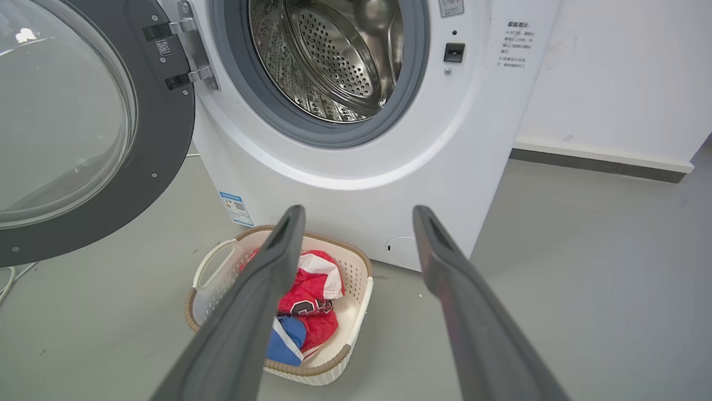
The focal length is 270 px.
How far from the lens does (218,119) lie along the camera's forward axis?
1.764 ft

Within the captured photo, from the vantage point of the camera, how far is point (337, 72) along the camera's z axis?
786 millimetres

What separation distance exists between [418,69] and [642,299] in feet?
2.354

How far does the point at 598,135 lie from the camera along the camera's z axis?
2.777 ft

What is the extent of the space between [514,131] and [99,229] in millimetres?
649

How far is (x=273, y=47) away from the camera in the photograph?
704mm

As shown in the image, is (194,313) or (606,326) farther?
(606,326)

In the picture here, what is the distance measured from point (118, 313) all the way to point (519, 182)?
1.170 meters

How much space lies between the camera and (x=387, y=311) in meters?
0.596

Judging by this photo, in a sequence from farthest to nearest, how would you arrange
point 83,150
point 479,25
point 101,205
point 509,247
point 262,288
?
1. point 509,247
2. point 101,205
3. point 83,150
4. point 479,25
5. point 262,288

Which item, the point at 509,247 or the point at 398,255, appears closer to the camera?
the point at 398,255

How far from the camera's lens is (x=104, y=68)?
360mm

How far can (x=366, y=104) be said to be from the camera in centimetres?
79.6

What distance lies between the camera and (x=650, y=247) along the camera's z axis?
26.69 inches

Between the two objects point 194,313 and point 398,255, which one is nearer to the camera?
point 194,313

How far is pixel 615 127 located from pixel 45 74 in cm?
129.0

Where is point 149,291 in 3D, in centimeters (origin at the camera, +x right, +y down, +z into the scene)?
(-49.5, 22.6, 66.1)

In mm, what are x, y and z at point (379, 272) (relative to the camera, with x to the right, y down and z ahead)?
(66, 178, 664)

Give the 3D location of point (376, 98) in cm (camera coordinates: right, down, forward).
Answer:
(7.1, -29.3, 80.2)

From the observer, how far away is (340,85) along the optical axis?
2.655 ft

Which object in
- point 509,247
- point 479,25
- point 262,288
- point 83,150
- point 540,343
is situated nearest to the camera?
point 262,288

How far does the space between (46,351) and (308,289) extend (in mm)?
595

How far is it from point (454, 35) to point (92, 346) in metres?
0.883
